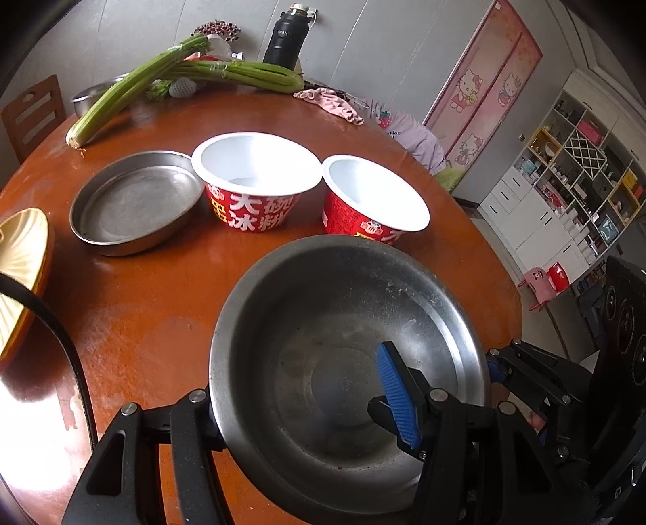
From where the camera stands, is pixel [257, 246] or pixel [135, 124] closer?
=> pixel [257, 246]
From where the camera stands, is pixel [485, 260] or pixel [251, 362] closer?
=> pixel [251, 362]
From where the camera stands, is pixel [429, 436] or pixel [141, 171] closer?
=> pixel [429, 436]
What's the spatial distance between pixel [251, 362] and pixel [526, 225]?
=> 3154 millimeters
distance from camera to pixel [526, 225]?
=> 2048 millimeters
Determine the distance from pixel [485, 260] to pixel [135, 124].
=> 616 millimeters
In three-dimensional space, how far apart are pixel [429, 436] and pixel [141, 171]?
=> 312 millimeters
